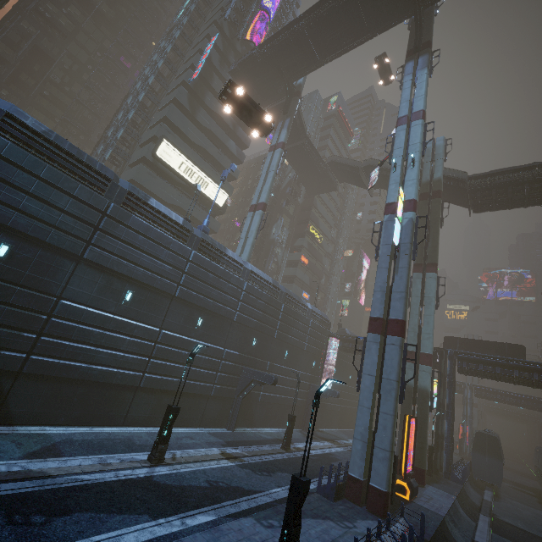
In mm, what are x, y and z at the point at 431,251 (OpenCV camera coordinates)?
(16526, -1962, 27906)

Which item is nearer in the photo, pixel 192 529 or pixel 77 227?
pixel 192 529

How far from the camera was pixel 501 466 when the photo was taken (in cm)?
2906

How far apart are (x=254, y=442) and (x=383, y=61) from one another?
48665 millimetres

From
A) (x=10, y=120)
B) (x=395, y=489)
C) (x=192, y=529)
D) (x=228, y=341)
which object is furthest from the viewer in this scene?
(x=228, y=341)

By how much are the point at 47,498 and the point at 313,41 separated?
1675 inches

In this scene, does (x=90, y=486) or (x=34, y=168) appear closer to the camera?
(x=90, y=486)

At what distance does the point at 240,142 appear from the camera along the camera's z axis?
40781mm

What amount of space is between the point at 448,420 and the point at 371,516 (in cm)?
1913

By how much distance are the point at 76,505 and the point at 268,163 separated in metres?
32.6

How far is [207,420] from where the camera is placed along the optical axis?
21.0 m

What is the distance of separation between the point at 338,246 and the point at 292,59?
37095 millimetres

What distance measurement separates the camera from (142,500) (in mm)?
9695

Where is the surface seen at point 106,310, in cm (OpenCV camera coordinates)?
(-951, 227, 1565)

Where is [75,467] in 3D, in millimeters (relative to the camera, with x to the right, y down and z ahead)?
(-7575, 7640, 10516)

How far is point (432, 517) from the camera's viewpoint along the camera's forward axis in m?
15.6

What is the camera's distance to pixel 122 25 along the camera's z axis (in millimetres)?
53688

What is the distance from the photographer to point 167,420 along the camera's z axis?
518 inches

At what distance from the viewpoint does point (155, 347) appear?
698 inches

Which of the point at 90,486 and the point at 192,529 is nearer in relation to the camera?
the point at 192,529

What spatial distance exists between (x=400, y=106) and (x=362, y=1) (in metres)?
12.9

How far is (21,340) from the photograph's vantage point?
41.6 feet

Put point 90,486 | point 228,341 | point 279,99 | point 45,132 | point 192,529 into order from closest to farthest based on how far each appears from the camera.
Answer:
1. point 192,529
2. point 90,486
3. point 45,132
4. point 228,341
5. point 279,99
